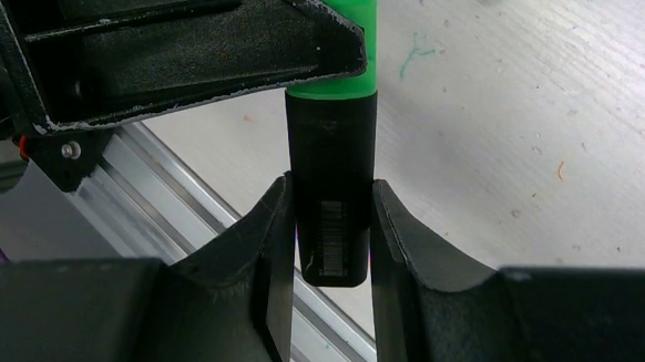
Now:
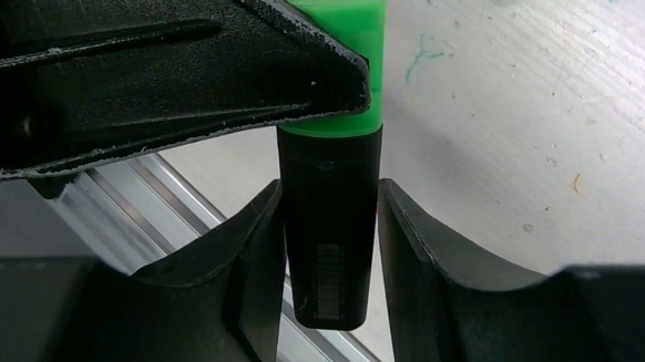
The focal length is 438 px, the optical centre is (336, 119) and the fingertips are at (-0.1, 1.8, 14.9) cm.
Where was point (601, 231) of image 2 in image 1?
[584, 216]
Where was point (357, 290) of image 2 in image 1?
[358, 247]
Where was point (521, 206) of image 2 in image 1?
[509, 193]
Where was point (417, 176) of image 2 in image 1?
[411, 167]
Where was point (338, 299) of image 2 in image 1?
[342, 255]
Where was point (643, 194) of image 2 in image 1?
[623, 180]
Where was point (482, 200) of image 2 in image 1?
[473, 189]
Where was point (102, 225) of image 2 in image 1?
[120, 221]
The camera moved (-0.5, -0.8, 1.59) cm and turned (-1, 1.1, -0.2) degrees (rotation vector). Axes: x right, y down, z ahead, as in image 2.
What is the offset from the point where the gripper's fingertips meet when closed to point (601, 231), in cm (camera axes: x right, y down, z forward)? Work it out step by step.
Match in image 1: (584, 216)
Lens distortion: small
Without the rotation = (584, 216) rotated by (1, -1.1, 0.2) degrees = (572, 208)
Shift in x = 572 - 601 = -29 px
Pixels from centre = 572 - 336 = 236 px
Depth = (focal length · move right - pixels from centre · move ahead) / shift = (438 · (-0.5) - 236 · 1.59) / (-29) = (-219 - 375.24) / (-29) = -594.24 / (-29) = 20.5 cm
Right of the camera ≈ 12.6 cm
Down from the camera ≈ 5.3 cm
Offset = (right, down, depth) - fingertips = (12.6, 5.3, 20.5) - (-0.1, 1.8, 14.9) = (12.7, 3.5, 5.6) cm
Between the fingers? no
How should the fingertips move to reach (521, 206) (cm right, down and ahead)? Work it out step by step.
Match in image 1: (509, 193)
Lens distortion: small
Without the rotation = (509, 193) rotated by (1, -1.1, 0.2) degrees = (499, 185)
Shift in x = 499 - 521 = -22 px
Pixels from centre = 499 - 336 = 163 px
Depth = (focal length · move right - pixels from centre · move ahead) / shift = (438 · (-0.5) - 163 · 1.59) / (-22) = (-219 - 259.17) / (-22) = -478.17 / (-22) = 21.7 cm
Right of the camera = (x - centre x) · depth / focal length = (521 - 336) · 21.7 / 438 = 9.2 cm
Down from the camera = (y - centre y) · depth / focal length = (206 - 119) · 21.7 / 438 = 4.3 cm
Offset = (right, down, depth) - fingertips = (9.2, 4.3, 21.7) - (-0.1, 1.8, 14.9) = (9.3, 2.5, 6.8) cm
Between the fingers? no
